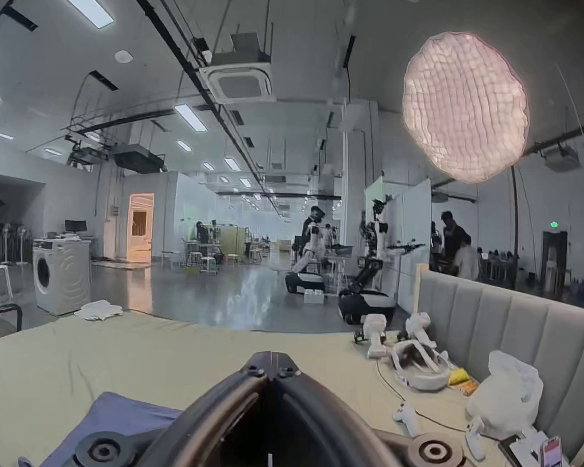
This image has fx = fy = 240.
(1) I want to know how far pixel column 475, row 251 is from the camera.
Solution: 2.78 meters
(2) How far is pixel column 303, row 336 from where the picture was taken?
Solution: 1.17 meters
(3) Does pixel column 232, row 293 lie beyond 2 meters of the camera?
Solution: yes
(4) Looking at this photo, what's the depth of pixel column 185, row 396?
Solution: 0.55 meters
